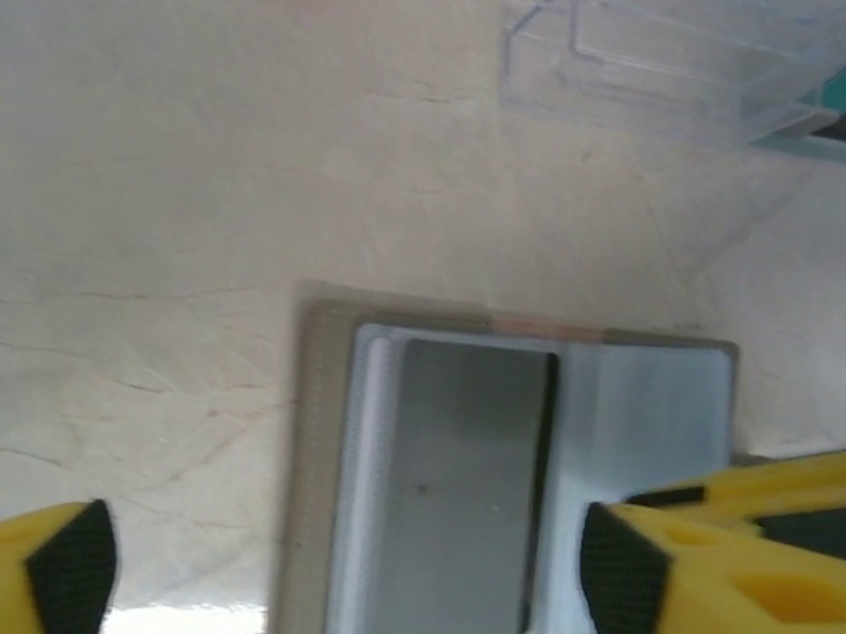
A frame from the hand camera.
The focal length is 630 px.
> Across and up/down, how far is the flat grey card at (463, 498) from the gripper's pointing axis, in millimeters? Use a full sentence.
Aligning the claw with the flat grey card at (463, 498) in gripper coordinates takes 34 mm right and 56 mm down.
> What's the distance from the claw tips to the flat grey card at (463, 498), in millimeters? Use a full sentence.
The straight-line distance between the gripper tips and the flat grey card at (463, 498) is 94 mm.
